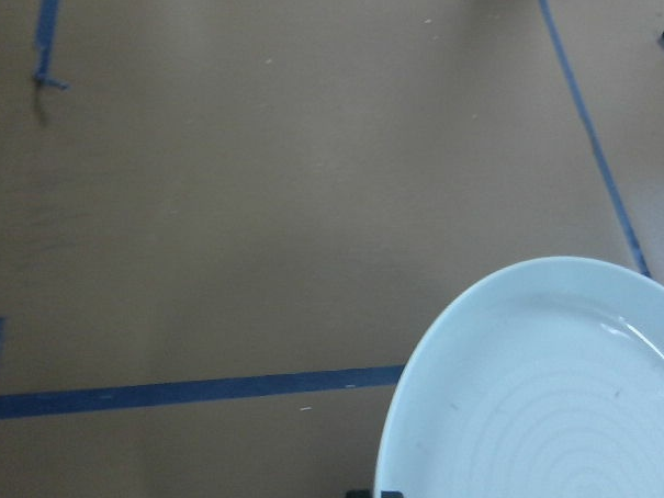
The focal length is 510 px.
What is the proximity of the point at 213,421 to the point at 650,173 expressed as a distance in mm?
376

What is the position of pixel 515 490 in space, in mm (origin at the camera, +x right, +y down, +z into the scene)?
(70, 92, 194)

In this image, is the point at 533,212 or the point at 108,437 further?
the point at 533,212

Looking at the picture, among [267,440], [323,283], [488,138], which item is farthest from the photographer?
[488,138]

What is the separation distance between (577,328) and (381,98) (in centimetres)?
20.1

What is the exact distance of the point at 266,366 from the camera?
0.250 m

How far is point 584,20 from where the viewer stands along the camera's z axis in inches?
18.28

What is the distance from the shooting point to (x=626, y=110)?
1.403ft

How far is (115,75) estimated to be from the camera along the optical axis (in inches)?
11.57

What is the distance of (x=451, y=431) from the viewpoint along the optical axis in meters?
0.193

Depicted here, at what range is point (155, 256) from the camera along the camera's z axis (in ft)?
0.840

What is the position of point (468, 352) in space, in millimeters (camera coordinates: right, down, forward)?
(54, 41, 202)

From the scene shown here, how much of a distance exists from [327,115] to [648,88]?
317 mm

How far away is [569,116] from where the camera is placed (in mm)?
402

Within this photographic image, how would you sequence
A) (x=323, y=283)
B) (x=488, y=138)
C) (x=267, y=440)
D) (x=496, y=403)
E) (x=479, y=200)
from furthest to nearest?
(x=488, y=138)
(x=479, y=200)
(x=323, y=283)
(x=267, y=440)
(x=496, y=403)

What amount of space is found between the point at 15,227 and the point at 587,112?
1.336 feet

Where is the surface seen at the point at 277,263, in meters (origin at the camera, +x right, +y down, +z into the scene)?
(-0.029, 0.008, 0.274)

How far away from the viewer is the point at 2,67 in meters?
0.275

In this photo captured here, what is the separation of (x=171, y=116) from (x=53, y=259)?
0.103m

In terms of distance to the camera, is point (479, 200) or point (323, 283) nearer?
point (323, 283)

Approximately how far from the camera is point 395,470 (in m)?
0.177

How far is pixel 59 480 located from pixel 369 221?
19.7cm

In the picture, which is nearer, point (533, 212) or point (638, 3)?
point (533, 212)
